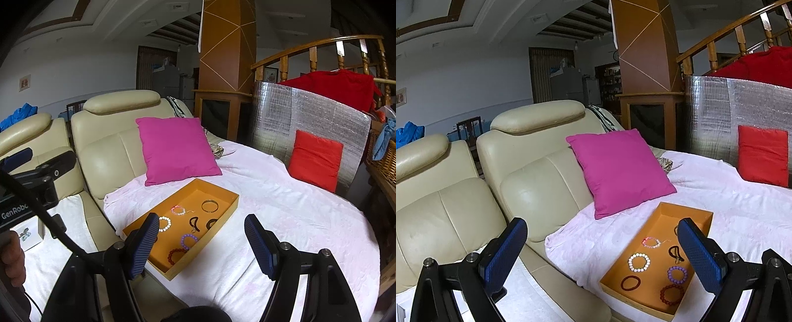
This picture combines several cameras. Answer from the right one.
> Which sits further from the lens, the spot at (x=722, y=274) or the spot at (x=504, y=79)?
spot at (x=504, y=79)
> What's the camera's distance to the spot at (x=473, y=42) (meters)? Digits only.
2.65
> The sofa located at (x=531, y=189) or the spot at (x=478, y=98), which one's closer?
sofa located at (x=531, y=189)
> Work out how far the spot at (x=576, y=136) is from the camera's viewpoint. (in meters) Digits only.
0.79
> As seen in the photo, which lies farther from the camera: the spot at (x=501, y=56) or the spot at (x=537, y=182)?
spot at (x=501, y=56)
